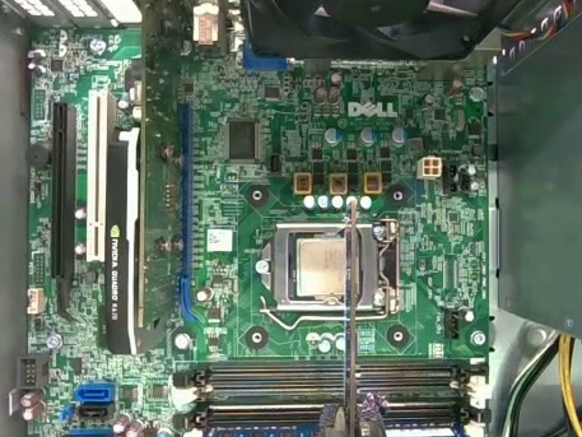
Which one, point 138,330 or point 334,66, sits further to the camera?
point 334,66

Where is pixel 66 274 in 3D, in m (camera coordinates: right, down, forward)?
(-0.115, 0.029, 0.264)

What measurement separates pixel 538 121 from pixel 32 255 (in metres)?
0.262

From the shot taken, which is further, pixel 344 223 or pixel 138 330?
pixel 344 223

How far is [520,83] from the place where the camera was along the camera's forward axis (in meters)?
0.249

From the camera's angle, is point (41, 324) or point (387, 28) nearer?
point (387, 28)

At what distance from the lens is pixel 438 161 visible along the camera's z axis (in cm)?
26.0

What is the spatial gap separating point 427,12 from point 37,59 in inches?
7.97

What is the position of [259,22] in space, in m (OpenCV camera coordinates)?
(-0.012, -0.074, 0.192)

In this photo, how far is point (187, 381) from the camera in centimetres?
24.9

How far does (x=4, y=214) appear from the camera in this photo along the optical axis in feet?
0.838

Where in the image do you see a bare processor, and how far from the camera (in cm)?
(319, 266), 26.3 cm

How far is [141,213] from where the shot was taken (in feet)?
0.653

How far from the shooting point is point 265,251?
0.879ft

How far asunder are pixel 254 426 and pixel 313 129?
15.8 cm

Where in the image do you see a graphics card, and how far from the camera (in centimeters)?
(124,247), 20.0 centimeters

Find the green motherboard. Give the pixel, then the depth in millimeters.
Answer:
(423, 261), 268 millimeters

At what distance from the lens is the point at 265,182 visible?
271 mm

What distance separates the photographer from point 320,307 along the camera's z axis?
26.3cm

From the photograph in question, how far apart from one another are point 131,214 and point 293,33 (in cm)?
9.6
